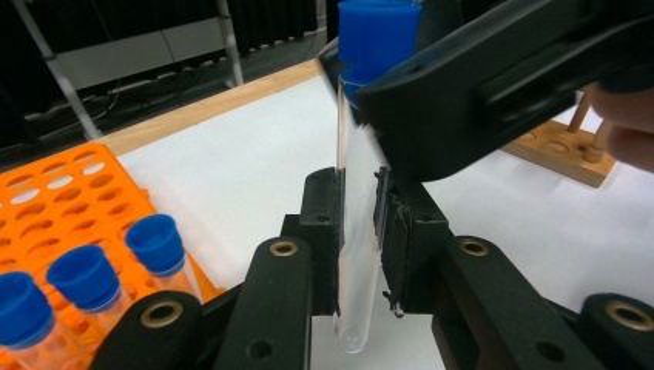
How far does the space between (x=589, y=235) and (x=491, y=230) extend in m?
0.075

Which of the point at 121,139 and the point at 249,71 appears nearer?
the point at 121,139

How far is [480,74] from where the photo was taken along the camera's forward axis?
0.060m

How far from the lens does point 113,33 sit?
1589 millimetres

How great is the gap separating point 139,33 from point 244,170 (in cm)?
176.7

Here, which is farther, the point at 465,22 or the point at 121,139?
the point at 121,139

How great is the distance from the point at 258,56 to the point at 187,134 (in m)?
2.126

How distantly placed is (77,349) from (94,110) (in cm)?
200.4

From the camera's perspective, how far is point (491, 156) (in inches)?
13.24

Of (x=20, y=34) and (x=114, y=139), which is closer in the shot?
(x=114, y=139)

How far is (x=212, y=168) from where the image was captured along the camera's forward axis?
33.5 centimetres

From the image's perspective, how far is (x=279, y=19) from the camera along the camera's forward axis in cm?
232.7

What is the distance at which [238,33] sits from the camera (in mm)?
2168

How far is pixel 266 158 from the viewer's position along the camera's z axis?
34.6 centimetres

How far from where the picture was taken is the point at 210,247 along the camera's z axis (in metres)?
0.259

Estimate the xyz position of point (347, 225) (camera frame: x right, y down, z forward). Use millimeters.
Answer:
(5, 10, 81)

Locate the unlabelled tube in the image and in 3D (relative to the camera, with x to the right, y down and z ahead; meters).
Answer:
(358, 255), at (0.008, 0.018, 0.087)

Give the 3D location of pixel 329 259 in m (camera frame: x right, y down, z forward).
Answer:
(0.000, 0.017, 0.076)
